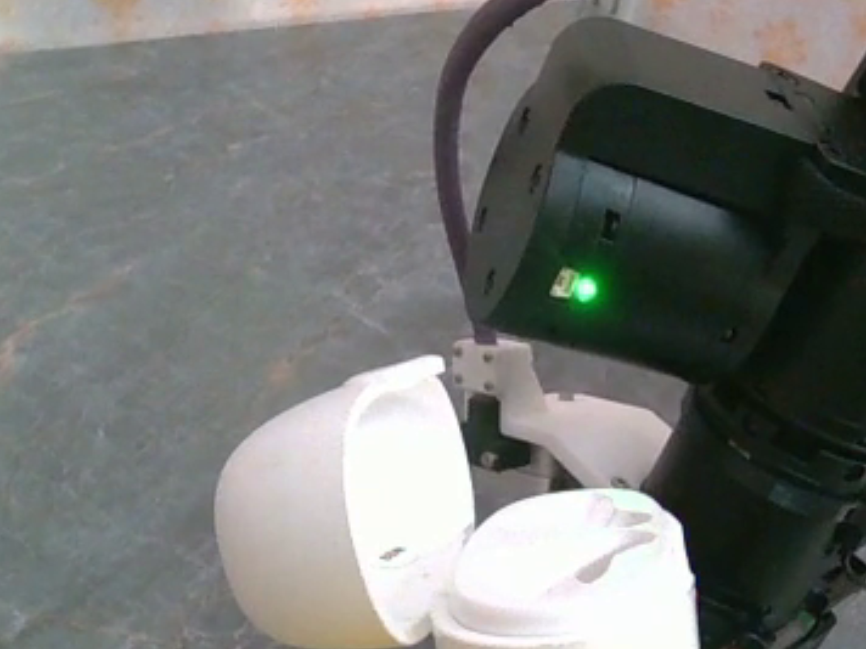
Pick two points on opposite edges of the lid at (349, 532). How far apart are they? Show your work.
Physical size ≈ 2.0 cm
Edge pixels: (317, 398), (378, 648)
Size in pixels = sqrt((378 - 317)^2 + (648 - 398)^2) = 257 px
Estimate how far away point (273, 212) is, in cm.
53.5
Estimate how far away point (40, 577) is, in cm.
33.4
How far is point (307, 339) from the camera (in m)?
0.463
